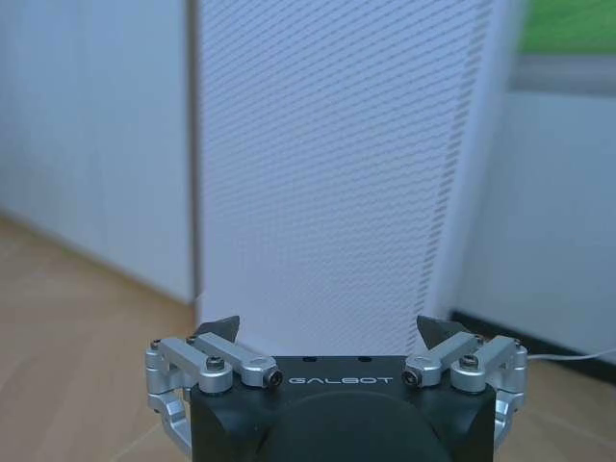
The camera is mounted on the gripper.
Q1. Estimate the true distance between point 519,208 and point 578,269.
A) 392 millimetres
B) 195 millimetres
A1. B)

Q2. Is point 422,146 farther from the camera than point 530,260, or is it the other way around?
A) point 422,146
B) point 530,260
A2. B)

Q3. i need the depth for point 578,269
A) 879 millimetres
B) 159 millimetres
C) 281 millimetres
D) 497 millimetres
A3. A)

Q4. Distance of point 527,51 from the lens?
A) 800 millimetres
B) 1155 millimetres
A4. A)

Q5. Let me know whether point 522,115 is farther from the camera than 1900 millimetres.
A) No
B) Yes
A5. A)

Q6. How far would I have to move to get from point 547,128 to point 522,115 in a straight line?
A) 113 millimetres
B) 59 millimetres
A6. B)

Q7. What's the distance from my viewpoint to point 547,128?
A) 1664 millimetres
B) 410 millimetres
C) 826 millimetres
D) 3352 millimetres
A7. C)

